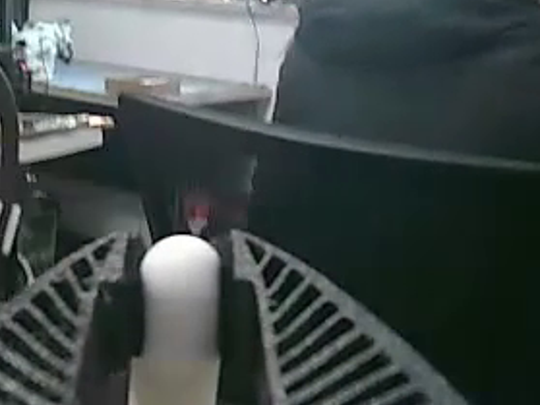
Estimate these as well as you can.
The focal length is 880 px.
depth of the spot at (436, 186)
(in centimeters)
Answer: around 67.5 cm
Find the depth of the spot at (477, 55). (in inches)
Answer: around 29.7 in
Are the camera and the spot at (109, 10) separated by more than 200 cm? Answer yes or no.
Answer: yes
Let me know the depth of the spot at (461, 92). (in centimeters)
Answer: around 75.2 cm
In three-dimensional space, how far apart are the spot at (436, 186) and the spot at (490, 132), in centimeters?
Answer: around 9.4 cm
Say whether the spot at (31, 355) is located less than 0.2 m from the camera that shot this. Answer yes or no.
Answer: yes
